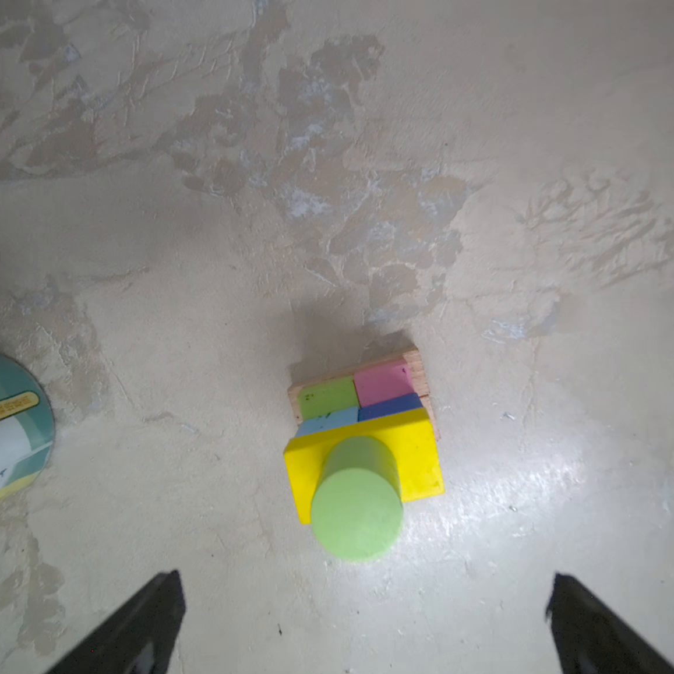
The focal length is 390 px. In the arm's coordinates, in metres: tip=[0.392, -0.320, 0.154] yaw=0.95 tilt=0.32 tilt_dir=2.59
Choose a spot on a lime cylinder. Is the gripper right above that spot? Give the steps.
Lime cylinder: pixel (357, 506)
Where the gripper would land: (364, 485)
Gap right in the image: about -0.003 m
Gap up in the image: about -0.007 m
Image right, in the arm's axes = (cos(yaw), sin(yaw)) = (cos(0.95), sin(0.95)) = (0.582, 0.813)
Image up, in the arm's axes = (-sin(yaw), cos(yaw)) = (-0.813, 0.582)
Move = gap right * image right + gap up * image up = -0.003 * (0.582, 0.813) + (-0.007) * (-0.813, 0.582) = (0.004, -0.007) m
Goal = tip + move = (0.392, -0.320) + (0.004, -0.007) = (0.396, -0.327) m
Distance to move = sqrt(0.004^2 + (-0.007)^2) = 0.008 m
Lined up (within 0.02 m)? 0.008 < 0.02, so yes
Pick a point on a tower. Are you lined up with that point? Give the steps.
Tower: pixel (361, 448)
Where the gripper would land: (364, 485)
Gap right in the image: about -0.001 m
Gap up in the image: about 0.005 m
Image right, in the arm's axes = (cos(yaw), sin(yaw)) = (cos(0.95), sin(0.95)) = (0.582, 0.813)
Image up, in the arm's axes = (-sin(yaw), cos(yaw)) = (-0.813, 0.582)
Move = gap right * image right + gap up * image up = -0.001 * (0.582, 0.813) + 0.005 * (-0.813, 0.582) = (-0.005, 0.002) m
Goal = tip + move = (0.392, -0.320) + (-0.005, 0.002) = (0.387, -0.318) m
Distance to move = sqrt((-0.005)^2 + 0.002^2) = 0.005 m
Lined up (within 0.02 m)? 0.005 < 0.02, so yes
